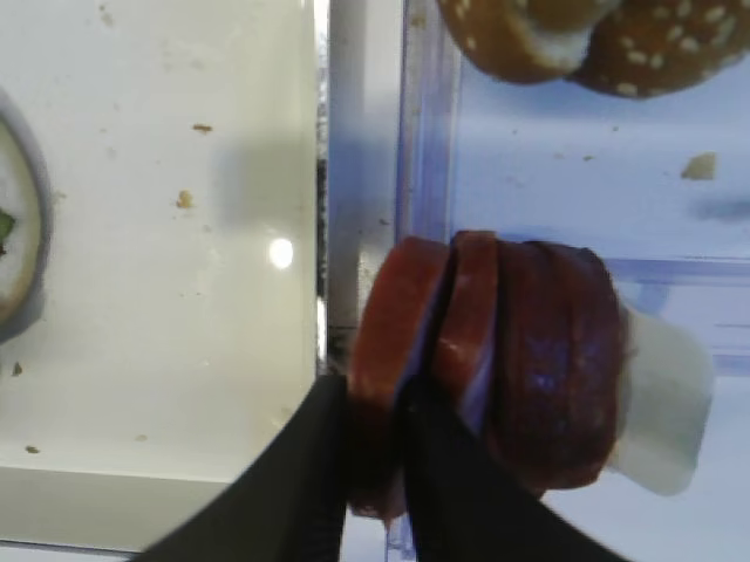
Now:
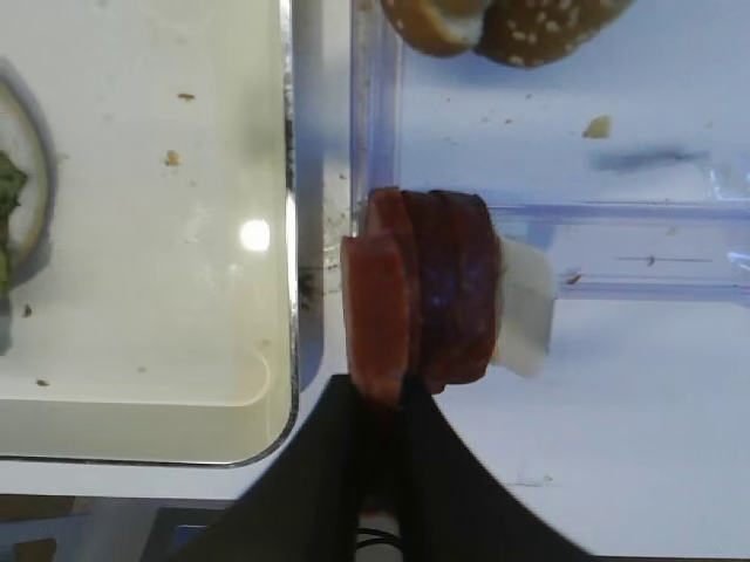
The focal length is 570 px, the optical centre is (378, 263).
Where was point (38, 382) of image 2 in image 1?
[27, 448]
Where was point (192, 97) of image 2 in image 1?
[209, 129]
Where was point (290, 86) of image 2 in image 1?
[324, 118]
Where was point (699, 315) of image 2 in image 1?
out of view
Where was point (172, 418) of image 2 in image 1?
[178, 498]
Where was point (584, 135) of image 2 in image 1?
[682, 175]
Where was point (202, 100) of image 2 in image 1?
[219, 131]
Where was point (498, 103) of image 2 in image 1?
[576, 138]
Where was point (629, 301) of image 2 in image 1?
[731, 378]
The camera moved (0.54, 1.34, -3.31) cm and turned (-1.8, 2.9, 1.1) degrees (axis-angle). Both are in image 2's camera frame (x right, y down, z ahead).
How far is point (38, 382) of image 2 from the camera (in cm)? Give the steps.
Same point in image 1: (27, 448)
Lens distortion: small
Corrected for the turn = (27, 448) rotated by (1.8, -2.9, -1.1) degrees = (-7, 441)
Shift in y = 441 - 382 = 59 px
Pixels from centre = 441 - 263 = 178 px
Depth = (focal length × move down - pixels from centre × move ahead) / shift = (570 × 1.34 - 178 × (-3.31)) / 59 = (763.8 - (-589.18)) / 59 = 1352.98 / 59 = 22.9 cm
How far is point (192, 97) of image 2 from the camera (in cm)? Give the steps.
Same point in image 1: (209, 129)
Lens distortion: small
Corrected for the turn = (209, 129) rotated by (1.8, -2.9, -1.1) degrees = (173, 111)
Shift in x = 173 - 192 = -19 px
Pixels from centre = 173 - 378 = -205 px
Depth = (focal length × move right - pixels from centre × move ahead) / shift = (570 × 0.54 - (-205) × (-3.31)) / (-19) = (307.8 - 678.55) / (-19) = -370.75 / (-19) = 19.5 cm
